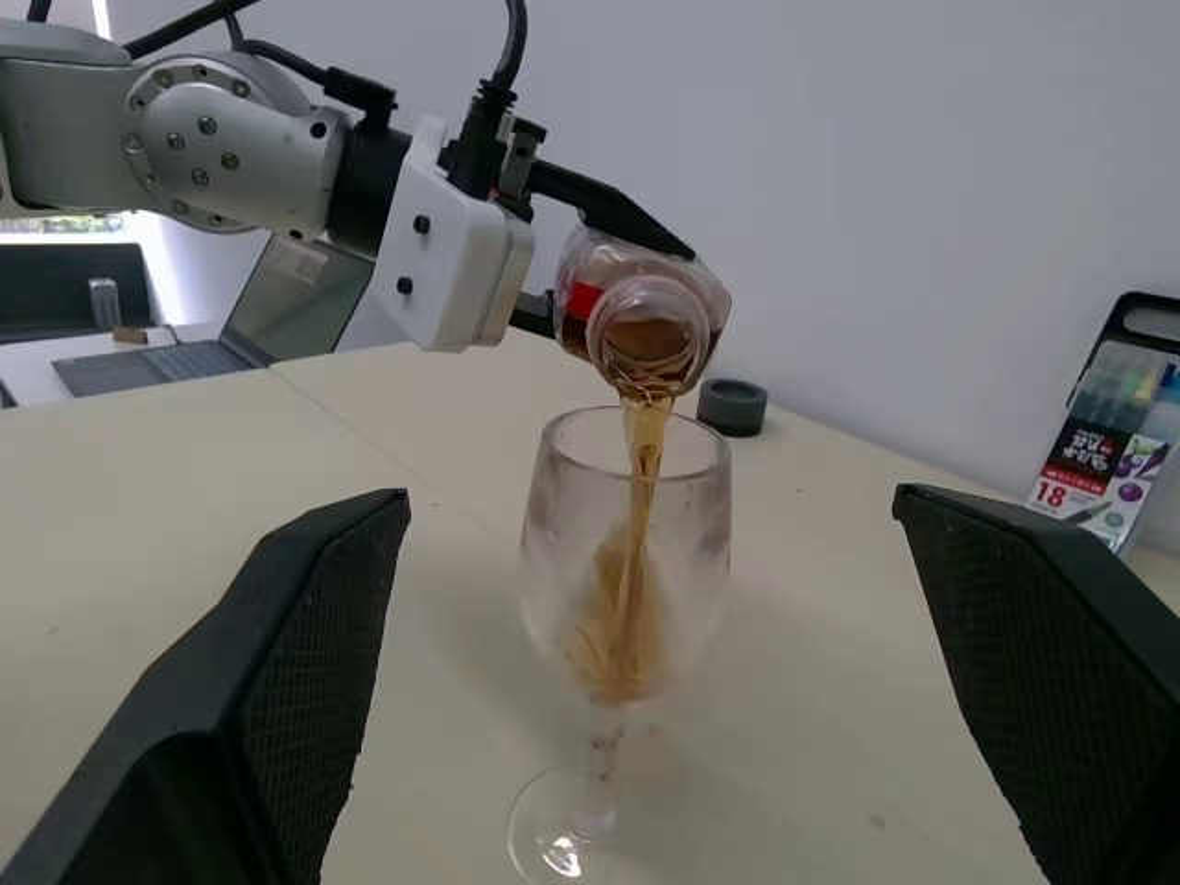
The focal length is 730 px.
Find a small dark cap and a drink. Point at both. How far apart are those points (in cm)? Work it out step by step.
Small dark cap: pixel (731, 406), depth ~ 63.8 cm
Drink: pixel (635, 552), depth ~ 21.8 cm
Offset in the image plane ~ 13.3 cm
Depth offset = 63.8 - 21.8 = 42.0 cm
Distance = sqrt(offset in the image plane**2 + depth offset**2) = sqrt(13.3**2 + 42.0**2) = 44.1 cm
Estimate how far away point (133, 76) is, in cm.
22.9
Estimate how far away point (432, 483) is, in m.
0.517
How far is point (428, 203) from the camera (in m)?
0.207
